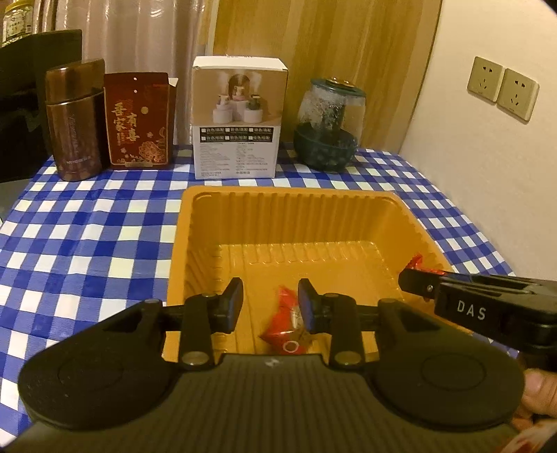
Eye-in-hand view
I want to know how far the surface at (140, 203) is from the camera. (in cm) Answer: 33.5 centimetres
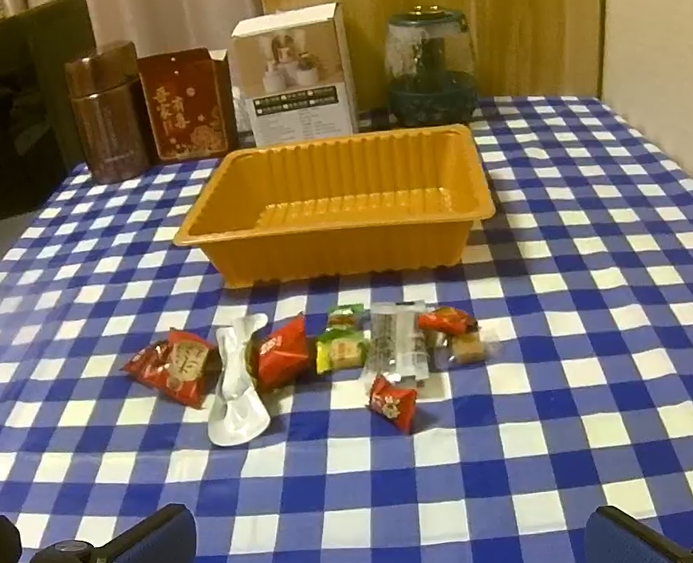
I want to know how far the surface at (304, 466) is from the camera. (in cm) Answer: 36.0 centimetres
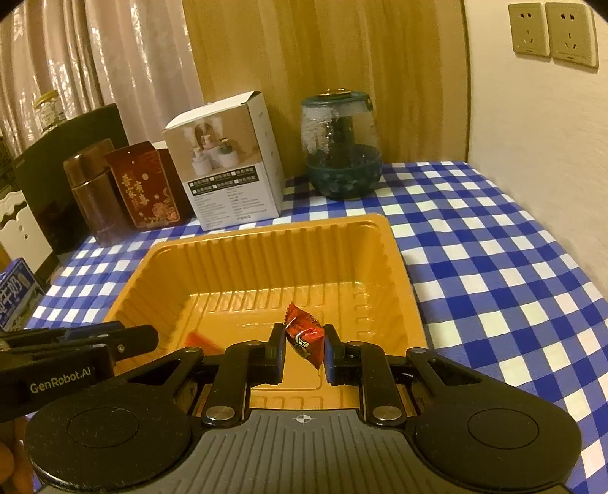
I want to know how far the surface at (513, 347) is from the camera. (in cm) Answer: 19.8 centimetres
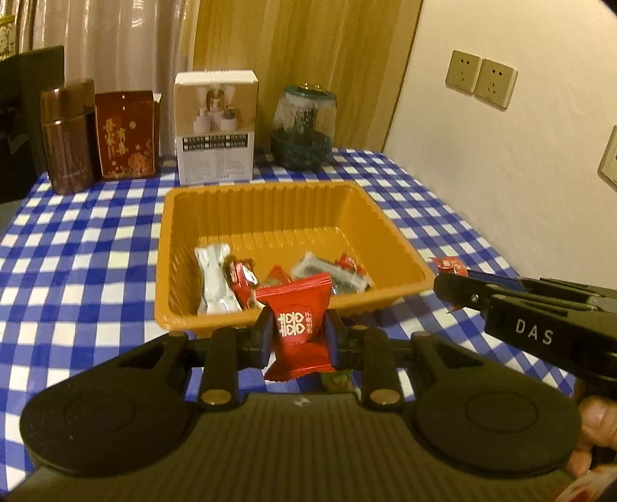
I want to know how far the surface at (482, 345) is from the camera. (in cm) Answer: 29.6 centimetres
